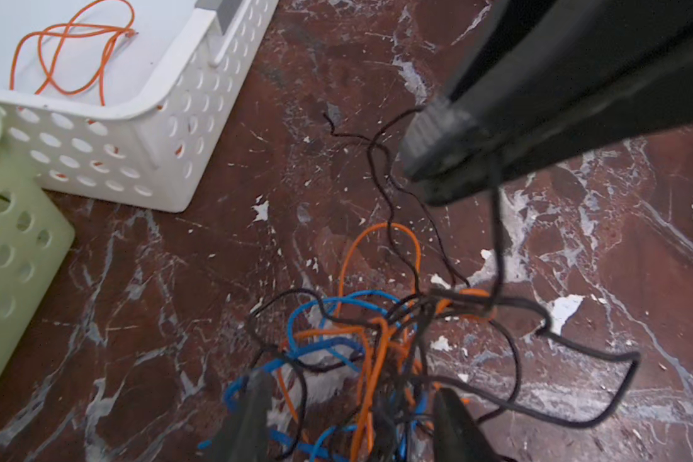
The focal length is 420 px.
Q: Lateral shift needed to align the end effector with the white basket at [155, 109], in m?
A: 0.08 m left
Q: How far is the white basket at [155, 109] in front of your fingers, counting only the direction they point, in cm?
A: 10 cm
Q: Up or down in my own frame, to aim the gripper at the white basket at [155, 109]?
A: up
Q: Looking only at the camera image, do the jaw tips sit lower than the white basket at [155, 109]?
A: yes
